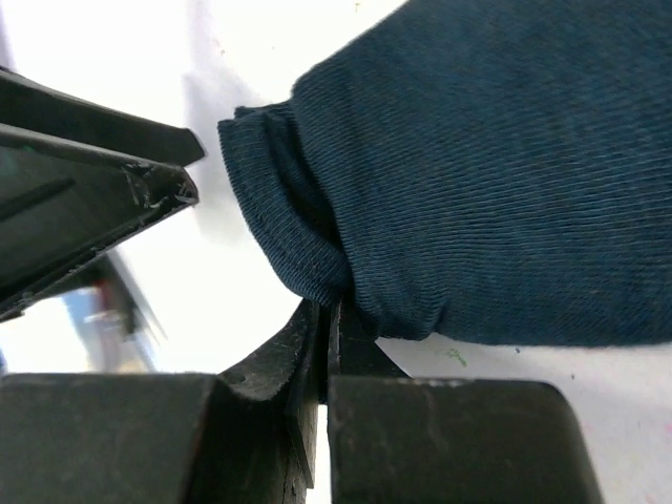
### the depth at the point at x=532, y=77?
roughly 7.6 centimetres

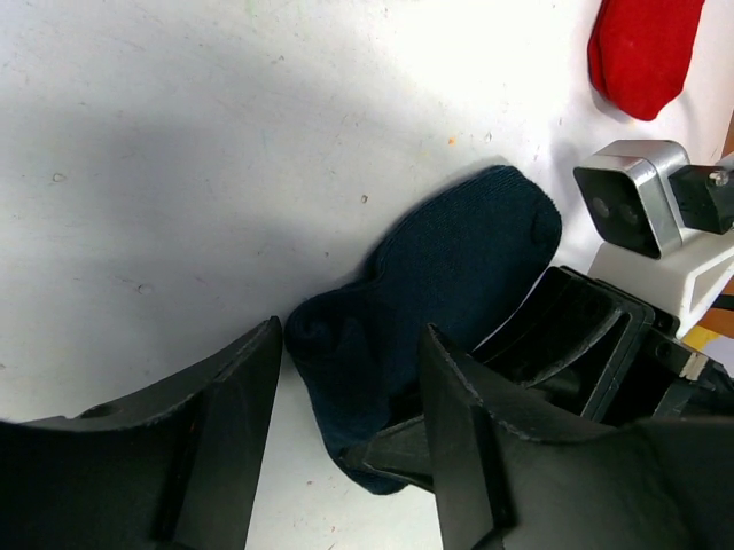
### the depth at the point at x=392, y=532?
roughly 25.9 centimetres

